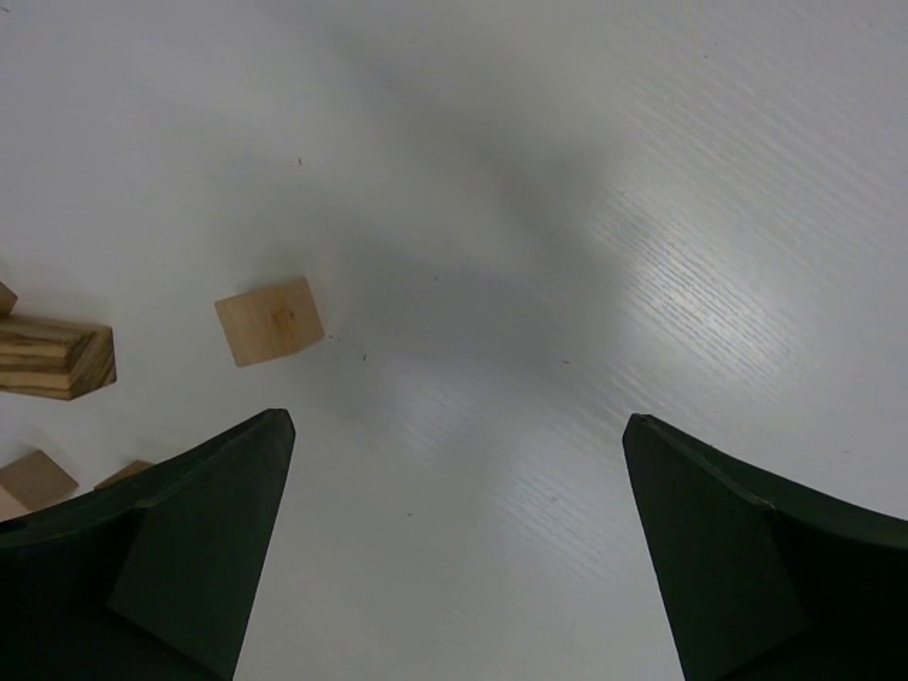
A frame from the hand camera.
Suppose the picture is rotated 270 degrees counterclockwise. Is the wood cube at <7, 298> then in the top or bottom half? Top.
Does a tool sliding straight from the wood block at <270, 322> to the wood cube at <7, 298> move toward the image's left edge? Yes.
